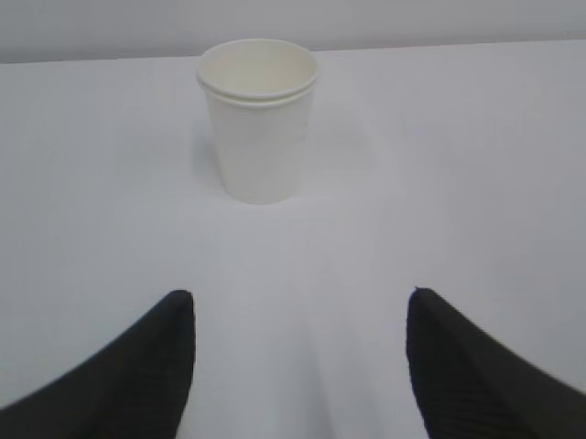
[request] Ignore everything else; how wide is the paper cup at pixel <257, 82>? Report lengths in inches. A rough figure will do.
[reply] 2 inches
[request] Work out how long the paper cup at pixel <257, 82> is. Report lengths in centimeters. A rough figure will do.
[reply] 10 centimeters
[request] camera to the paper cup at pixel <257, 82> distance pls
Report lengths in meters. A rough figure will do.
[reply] 0.29 meters
